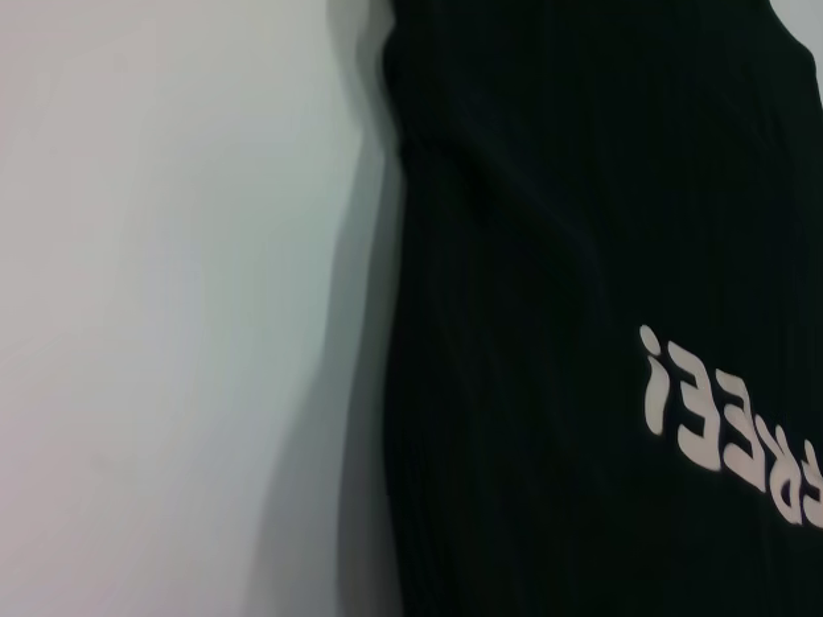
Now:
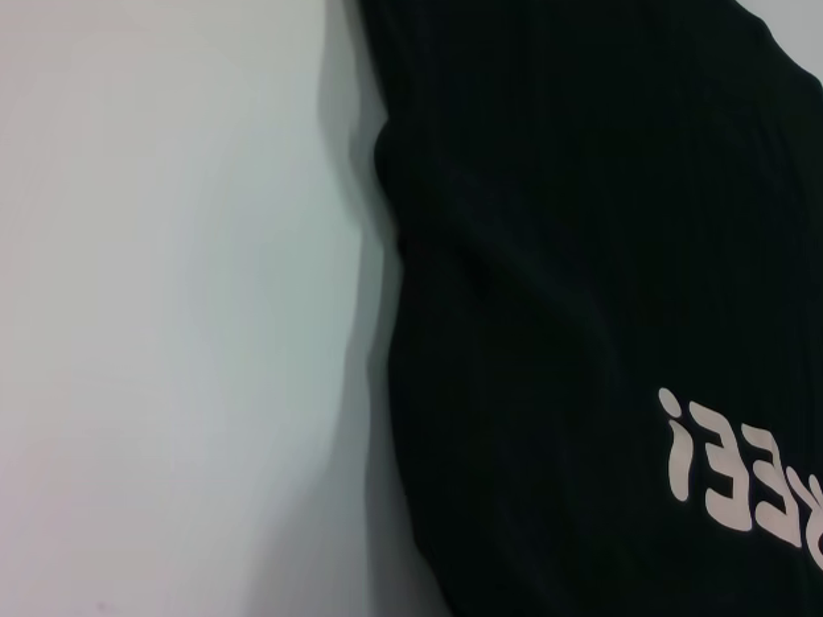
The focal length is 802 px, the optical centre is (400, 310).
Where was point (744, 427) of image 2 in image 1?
[718, 372]
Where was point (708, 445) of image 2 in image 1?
[683, 384]
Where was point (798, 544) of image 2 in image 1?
[762, 489]
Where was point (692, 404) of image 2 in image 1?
[671, 344]
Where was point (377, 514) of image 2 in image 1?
[362, 408]
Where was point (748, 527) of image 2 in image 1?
[716, 467]
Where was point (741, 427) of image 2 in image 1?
[716, 372]
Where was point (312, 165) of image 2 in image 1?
[318, 59]
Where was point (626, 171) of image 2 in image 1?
[627, 111]
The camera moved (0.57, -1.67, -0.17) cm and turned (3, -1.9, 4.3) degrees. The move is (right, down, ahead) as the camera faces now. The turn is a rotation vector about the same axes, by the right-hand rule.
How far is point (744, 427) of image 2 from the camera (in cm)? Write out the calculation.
Same point in image 1: (718, 372)
Lens distortion: small
With the camera's turn undone = (718, 372) rotated by (-3, 1.9, -4.3) degrees = (756, 390)
Parallax in y = 390 − 427 = -37 px
Pixels from centre = 390 − 310 = 80 px
Depth = (focal length × move down − pixels from centre × move ahead) ÷ parallax = (802 × (-1.67) − 80 × (-0.17)) ÷ (-37) = (-1339.34 − (-13.6)) ÷ (-37) = -1325.74 ÷ (-37) = 35.8 cm
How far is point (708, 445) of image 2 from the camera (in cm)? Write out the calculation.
Same point in image 1: (683, 384)
Lens distortion: small
With the camera's turn undone = (683, 384) rotated by (-3, 1.9, -4.3) degrees = (721, 405)
Parallax in y = 405 − 445 = -40 px
Pixels from centre = 405 − 310 = 95 px
Depth = (focal length × move down − pixels from centre × move ahead) ÷ parallax = (802 × (-1.67) − 95 × (-0.17)) ÷ (-40) = (-1339.34 − (-16.15)) ÷ (-40) = -1323.19 ÷ (-40) = 33.1 cm
